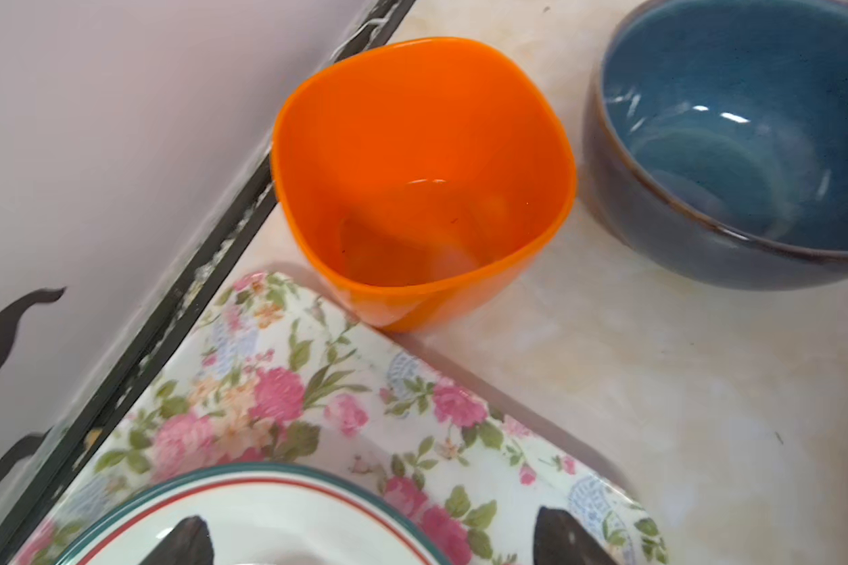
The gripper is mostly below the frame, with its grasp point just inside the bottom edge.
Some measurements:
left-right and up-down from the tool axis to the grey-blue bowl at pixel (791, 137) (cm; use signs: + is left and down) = -21.2, -4.9
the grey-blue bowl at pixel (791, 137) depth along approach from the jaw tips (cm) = 17.0
